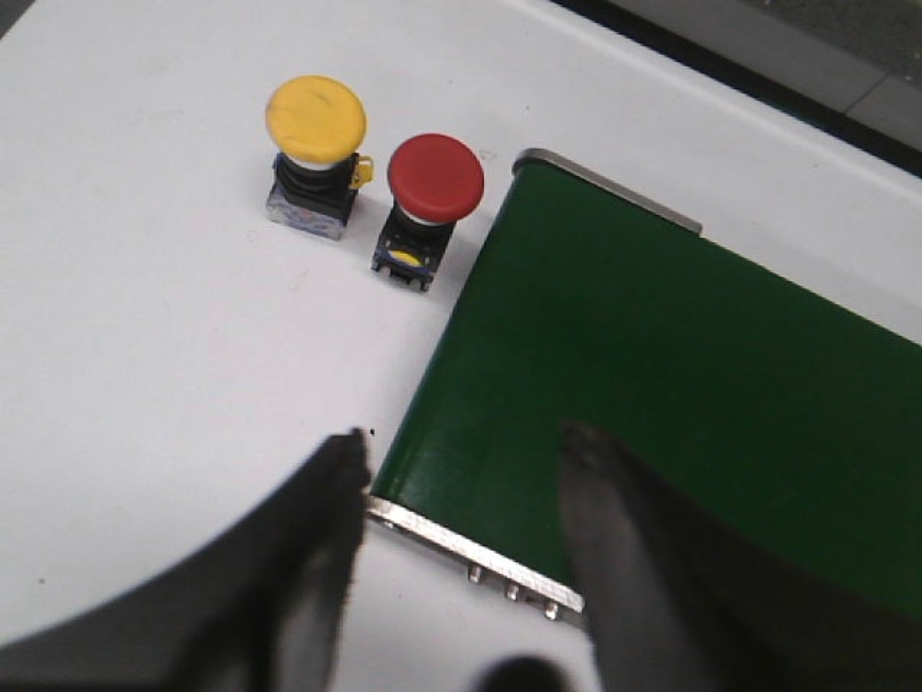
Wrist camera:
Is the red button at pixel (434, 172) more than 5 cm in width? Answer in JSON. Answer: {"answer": false}
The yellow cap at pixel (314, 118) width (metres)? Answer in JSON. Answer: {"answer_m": 0.037}
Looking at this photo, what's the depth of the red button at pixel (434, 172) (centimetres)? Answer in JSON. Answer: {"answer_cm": 27.3}
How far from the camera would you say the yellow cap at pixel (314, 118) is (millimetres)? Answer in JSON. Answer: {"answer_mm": 271}
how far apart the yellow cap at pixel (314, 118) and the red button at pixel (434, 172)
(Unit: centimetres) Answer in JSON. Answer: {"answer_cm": 5.0}
